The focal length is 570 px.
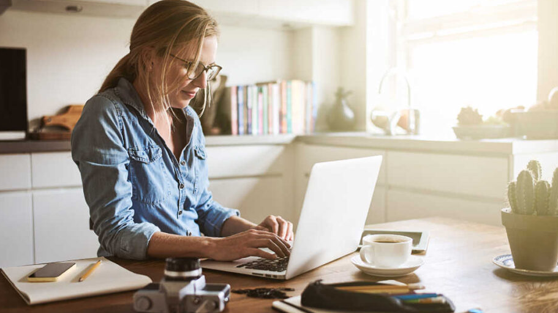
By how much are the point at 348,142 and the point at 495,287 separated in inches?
91.5

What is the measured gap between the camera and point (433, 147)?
9.00 ft

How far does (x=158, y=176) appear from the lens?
1.44 meters

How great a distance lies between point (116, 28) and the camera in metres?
3.47

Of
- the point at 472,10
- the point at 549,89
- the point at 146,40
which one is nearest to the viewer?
the point at 146,40

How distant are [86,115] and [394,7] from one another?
314 cm

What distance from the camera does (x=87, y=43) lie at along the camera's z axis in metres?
3.39

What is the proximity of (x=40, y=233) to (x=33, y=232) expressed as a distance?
30 mm

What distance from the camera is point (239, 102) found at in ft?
11.9

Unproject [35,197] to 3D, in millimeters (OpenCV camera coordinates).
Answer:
(-1217, 206, 2809)

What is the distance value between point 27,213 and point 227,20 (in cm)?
174

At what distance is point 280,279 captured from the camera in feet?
3.42

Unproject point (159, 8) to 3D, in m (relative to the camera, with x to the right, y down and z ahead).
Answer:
(-0.30, -0.37, 1.42)

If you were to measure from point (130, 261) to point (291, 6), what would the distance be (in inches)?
108

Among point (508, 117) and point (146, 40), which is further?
point (508, 117)

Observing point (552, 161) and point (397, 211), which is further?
point (397, 211)

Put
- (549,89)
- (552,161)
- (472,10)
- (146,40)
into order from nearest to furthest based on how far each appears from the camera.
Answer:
(146,40) < (552,161) < (549,89) < (472,10)

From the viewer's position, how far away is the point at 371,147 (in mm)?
3147

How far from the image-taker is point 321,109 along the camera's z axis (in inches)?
162

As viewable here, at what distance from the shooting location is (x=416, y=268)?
41.9 inches

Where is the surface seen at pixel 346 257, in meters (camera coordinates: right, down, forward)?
(0.15, 0.22, 1.23)

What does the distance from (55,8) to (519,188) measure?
2.85 meters

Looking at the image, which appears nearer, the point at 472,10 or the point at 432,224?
the point at 432,224
